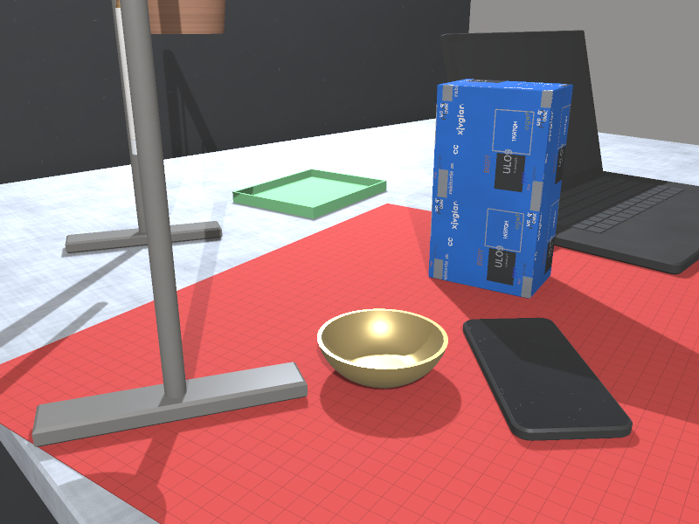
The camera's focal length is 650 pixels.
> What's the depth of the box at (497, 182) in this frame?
54.7 cm
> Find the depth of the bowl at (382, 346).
47.0 cm
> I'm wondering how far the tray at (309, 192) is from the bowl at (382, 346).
46.3 cm
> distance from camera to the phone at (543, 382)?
42.0 cm
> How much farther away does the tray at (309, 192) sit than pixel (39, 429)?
53.2 cm
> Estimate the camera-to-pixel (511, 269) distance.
56.4 cm
